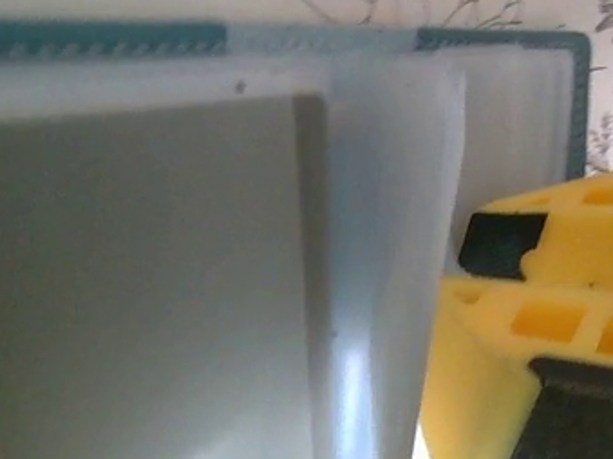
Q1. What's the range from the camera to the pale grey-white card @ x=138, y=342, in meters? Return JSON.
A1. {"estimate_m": 0.097}

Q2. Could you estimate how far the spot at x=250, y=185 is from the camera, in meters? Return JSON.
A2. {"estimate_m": 0.104}

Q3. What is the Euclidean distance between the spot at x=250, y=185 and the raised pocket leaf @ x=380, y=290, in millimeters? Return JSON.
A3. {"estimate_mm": 37}

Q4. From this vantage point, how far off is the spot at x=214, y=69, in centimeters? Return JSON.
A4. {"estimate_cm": 10.3}

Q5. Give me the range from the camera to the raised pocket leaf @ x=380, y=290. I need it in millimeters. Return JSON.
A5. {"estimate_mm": 128}

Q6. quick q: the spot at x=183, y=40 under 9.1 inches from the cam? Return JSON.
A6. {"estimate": true}

